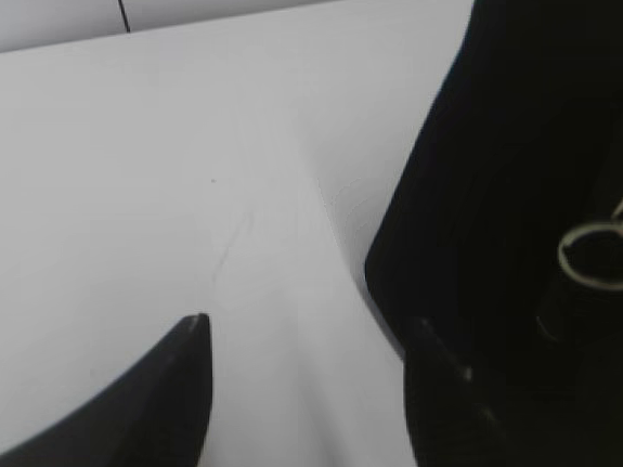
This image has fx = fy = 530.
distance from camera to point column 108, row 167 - 32 cm
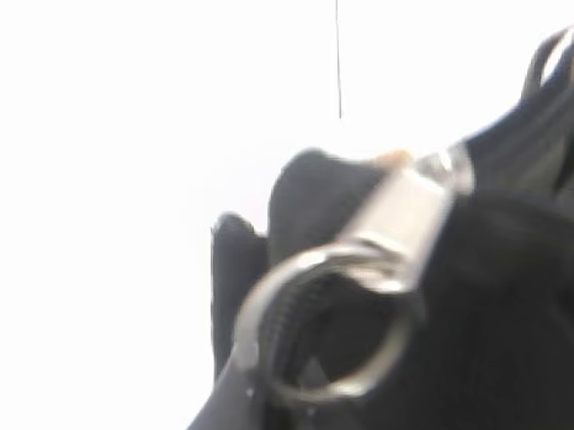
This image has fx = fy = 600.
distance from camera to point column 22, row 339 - 39 cm
